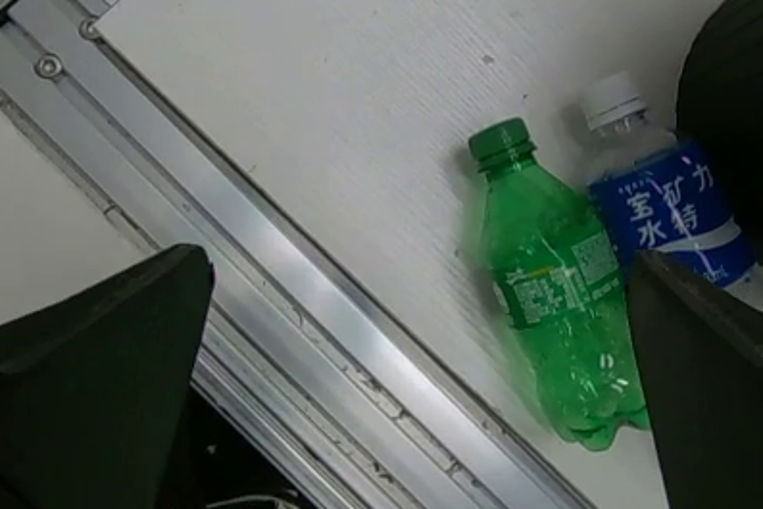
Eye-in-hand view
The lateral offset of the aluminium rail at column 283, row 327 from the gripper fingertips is 7.5 cm left.
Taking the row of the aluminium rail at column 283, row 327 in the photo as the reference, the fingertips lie above it.
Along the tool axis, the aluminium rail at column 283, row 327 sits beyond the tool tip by 10.2 cm.
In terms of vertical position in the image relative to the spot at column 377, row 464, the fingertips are further up.
